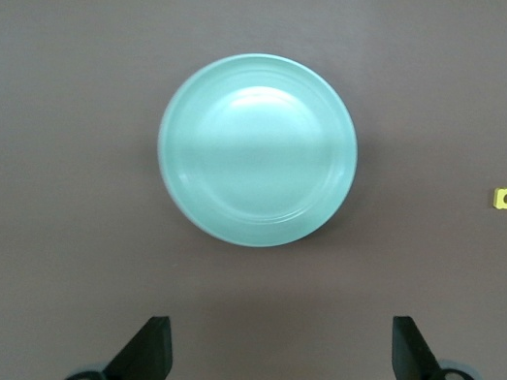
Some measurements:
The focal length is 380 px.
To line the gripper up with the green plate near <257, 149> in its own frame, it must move 0.076 metres up.
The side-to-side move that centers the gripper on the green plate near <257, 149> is 0.042 metres left.
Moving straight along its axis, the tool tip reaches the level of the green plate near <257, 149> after 0.244 metres.
